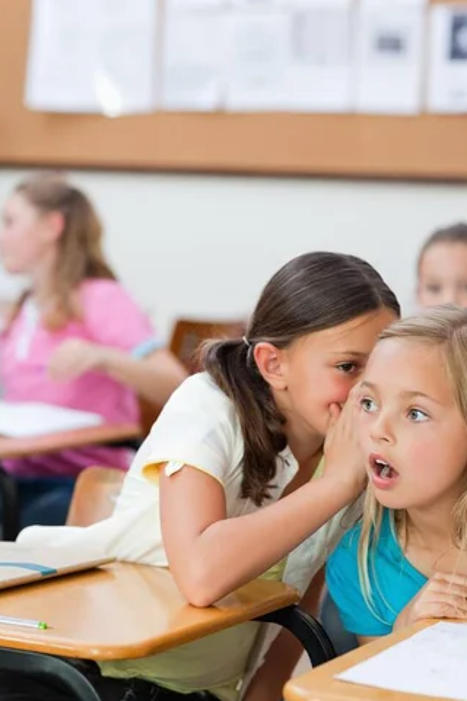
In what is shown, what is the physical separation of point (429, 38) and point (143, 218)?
3.61ft

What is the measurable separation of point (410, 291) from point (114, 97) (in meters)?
1.18

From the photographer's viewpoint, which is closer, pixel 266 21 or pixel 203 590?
pixel 203 590

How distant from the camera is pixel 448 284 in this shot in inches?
134

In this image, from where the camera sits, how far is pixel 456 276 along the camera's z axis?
339cm

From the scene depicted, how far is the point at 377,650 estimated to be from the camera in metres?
1.48

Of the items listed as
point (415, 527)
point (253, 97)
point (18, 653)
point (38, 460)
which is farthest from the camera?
point (253, 97)

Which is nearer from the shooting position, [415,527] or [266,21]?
[415,527]

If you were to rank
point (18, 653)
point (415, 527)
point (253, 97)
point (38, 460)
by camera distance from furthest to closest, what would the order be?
point (253, 97)
point (38, 460)
point (415, 527)
point (18, 653)

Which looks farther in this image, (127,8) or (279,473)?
(127,8)

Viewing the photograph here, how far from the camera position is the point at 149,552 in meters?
2.05

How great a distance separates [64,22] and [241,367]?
10.0ft

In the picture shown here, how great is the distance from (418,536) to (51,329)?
1899 mm

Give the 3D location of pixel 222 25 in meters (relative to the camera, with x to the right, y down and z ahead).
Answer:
(-0.03, -1.03, 4.66)

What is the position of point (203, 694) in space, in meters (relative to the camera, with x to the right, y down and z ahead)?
(-0.04, 0.47, 2.04)

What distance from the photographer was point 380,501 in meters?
1.79

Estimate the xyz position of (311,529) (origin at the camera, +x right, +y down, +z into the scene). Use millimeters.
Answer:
(96, 221, 1822)

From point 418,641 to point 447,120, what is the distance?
3043 millimetres

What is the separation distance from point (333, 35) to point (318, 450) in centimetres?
264

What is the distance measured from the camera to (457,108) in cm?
435

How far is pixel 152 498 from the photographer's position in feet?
6.76

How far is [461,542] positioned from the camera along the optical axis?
5.93 ft

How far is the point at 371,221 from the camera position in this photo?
176 inches
